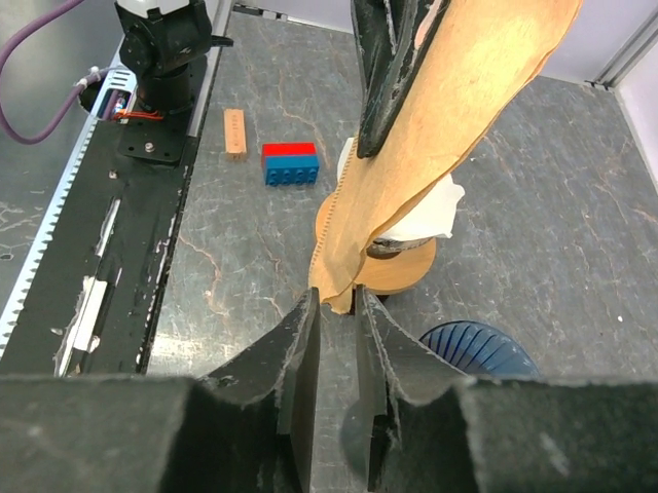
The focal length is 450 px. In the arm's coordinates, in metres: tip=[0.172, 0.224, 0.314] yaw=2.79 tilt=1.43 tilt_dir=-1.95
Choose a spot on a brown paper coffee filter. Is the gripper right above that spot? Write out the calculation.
Brown paper coffee filter: pixel (497, 40)
Spot straight below the gripper: (337, 297)
Error right in the image: about 0.024 m
Error up in the image: about 0.040 m
Image right, in the arm's axes = (cos(yaw), sin(yaw)) = (cos(2.79), sin(2.79)) = (-0.939, 0.344)
Image up, in the arm's axes = (-sin(yaw), cos(yaw)) = (-0.344, -0.939)
Move = error right * image right + error up * image up = 0.024 * (-0.939, 0.344) + 0.040 * (-0.344, -0.939) = (-0.036, -0.029) m
Target = tip + move = (0.172, 0.224) + (-0.036, -0.029) = (0.136, 0.195) m
Distance to move = sqrt((-0.036)^2 + (-0.029)^2) = 0.046 m
Lined up (within 0.02 m)? 0.046 >= 0.02, so no
